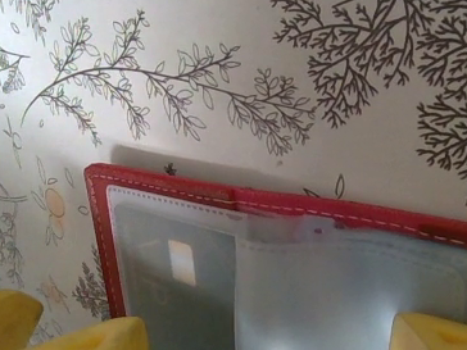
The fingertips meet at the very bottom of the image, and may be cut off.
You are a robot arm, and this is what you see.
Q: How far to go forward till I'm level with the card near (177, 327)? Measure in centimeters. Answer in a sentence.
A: Looking down the gripper's axis, the fingertips are behind the card near (177, 327) by 3.8 centimeters.
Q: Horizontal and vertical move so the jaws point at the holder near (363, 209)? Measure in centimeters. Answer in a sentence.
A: To face the holder near (363, 209) head-on, the hand should translate 1.8 centimeters right and 2.0 centimeters up.
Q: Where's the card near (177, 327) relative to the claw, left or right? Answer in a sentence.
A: In the photo, the card near (177, 327) is found to the left of the gripper.
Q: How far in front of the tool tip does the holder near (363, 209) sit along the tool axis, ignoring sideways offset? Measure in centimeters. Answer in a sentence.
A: In the pointing direction, the distance still to close between the jaws and the holder near (363, 209) is 1.3 centimeters.
